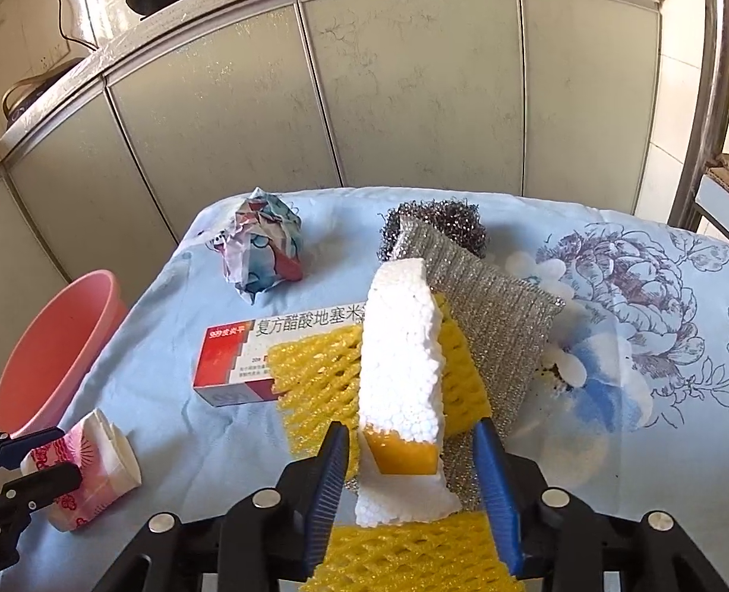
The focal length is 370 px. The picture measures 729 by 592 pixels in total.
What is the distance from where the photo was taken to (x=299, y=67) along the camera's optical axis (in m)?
0.563

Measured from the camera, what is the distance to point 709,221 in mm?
238

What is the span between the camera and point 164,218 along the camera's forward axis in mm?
720

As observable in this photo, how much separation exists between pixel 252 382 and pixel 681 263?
271 mm

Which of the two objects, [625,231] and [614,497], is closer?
[614,497]

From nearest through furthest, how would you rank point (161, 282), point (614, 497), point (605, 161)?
point (614, 497) → point (161, 282) → point (605, 161)

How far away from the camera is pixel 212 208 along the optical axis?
0.356 metres

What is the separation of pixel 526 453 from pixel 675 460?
0.077 metres

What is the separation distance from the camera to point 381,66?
0.576 meters

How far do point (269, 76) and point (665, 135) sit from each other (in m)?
0.896

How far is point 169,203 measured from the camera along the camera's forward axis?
27.57 inches

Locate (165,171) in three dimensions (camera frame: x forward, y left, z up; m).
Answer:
(0.651, 0.419, 0.265)

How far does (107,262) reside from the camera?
76.0 centimetres

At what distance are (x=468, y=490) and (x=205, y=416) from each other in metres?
0.148

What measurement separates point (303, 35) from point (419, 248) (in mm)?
586

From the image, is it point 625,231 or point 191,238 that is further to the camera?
point 191,238

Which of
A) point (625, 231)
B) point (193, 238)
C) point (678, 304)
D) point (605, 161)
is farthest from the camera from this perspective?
point (605, 161)

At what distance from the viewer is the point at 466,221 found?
0.654 feet

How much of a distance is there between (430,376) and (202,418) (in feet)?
0.468

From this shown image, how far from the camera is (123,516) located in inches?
5.80

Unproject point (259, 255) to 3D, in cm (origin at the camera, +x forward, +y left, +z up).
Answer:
(22.5, 6.6, 2.7)

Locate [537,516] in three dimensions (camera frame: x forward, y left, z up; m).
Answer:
(0.064, -0.038, -0.049)
